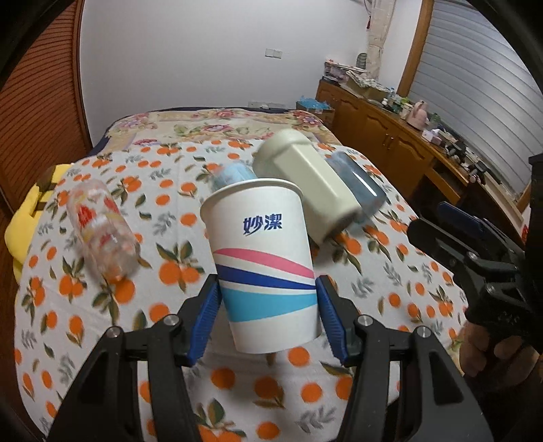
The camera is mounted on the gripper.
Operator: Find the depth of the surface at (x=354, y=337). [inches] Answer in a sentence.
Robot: It's roughly 2.7 inches from the lens.
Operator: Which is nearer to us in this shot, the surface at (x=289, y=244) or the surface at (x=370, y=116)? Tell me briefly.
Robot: Going with the surface at (x=289, y=244).
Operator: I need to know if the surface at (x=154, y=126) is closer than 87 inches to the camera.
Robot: yep
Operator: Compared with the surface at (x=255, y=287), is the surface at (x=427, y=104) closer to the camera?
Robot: nope
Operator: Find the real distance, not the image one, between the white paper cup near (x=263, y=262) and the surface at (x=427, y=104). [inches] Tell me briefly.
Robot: Around 70.0 inches.
